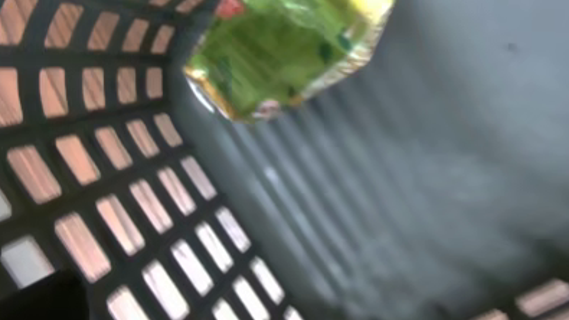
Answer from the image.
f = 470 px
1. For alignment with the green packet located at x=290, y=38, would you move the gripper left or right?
left
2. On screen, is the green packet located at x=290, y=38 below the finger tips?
no
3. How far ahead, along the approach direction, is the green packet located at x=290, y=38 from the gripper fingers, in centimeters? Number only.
16.1
